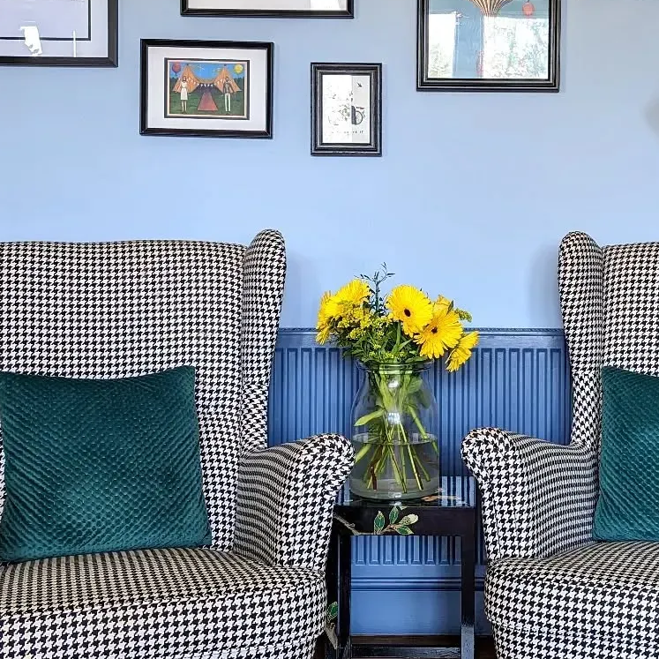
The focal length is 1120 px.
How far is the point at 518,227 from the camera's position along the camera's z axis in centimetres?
273

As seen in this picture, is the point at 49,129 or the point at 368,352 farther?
the point at 49,129

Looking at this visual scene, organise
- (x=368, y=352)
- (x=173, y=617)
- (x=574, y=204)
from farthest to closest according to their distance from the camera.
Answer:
(x=574, y=204)
(x=368, y=352)
(x=173, y=617)

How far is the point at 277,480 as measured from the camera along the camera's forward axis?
6.75 ft

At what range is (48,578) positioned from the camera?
1.98 meters

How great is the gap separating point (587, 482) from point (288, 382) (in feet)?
2.64

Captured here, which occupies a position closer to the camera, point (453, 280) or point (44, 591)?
point (44, 591)

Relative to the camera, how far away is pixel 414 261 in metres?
2.76

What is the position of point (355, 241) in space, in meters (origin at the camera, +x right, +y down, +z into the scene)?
(0.07, -0.22, 2.77)

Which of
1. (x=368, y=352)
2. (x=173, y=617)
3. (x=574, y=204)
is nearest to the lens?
(x=173, y=617)

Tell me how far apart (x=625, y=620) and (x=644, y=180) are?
1218 millimetres

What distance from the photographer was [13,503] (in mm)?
2126

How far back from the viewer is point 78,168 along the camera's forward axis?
2.80m

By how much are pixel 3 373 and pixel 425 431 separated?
0.83 metres

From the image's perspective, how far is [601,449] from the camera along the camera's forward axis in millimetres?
2252

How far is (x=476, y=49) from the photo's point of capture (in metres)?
2.66

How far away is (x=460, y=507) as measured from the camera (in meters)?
2.23

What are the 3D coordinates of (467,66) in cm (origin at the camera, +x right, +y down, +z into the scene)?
(33, -64, 267)

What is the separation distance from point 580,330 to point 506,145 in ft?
1.82

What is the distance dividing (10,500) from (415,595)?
1071 millimetres

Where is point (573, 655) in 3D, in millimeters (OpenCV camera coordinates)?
(414, 551, 1906)

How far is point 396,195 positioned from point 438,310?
0.57 metres
